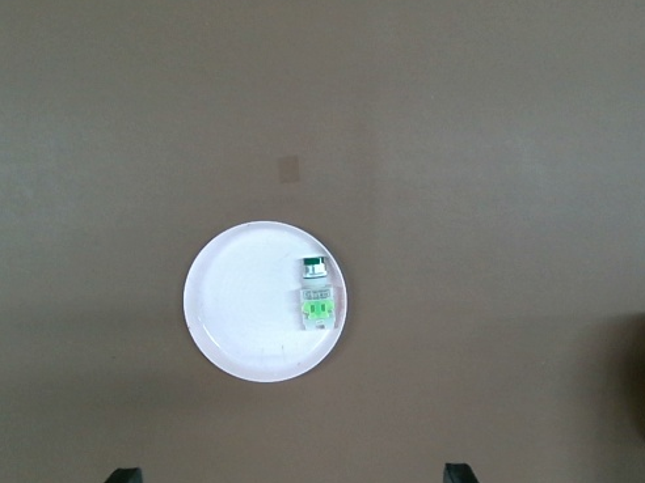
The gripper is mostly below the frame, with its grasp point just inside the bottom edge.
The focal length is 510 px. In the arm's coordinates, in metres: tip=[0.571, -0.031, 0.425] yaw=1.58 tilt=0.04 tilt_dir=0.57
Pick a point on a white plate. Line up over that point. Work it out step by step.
White plate: at (241, 305)
Where the gripper would land: (313, 296)
Offset right in the image ≈ -0.083 m
Offset up in the image ≈ -0.012 m
Image right, in the arm's axes = (cos(yaw), sin(yaw)) = (cos(1.58), sin(1.58)) = (-0.009, 1.000)
Image up, in the arm's axes = (-sin(yaw), cos(yaw)) = (-1.000, -0.009)
Move = offset right × image right + offset up × image up = -0.083 × (-0.009, 1.000) + (-0.012) × (-1.000, -0.009) = (0.013, -0.083) m
Target = tip + move = (0.571, -0.031) + (0.013, -0.083) = (0.584, -0.114) m
Length of the move = √(0.013² + (-0.083)²) = 0.084 m
Lined up already (within 0.02 m)? 0.084 ≥ 0.02, so no
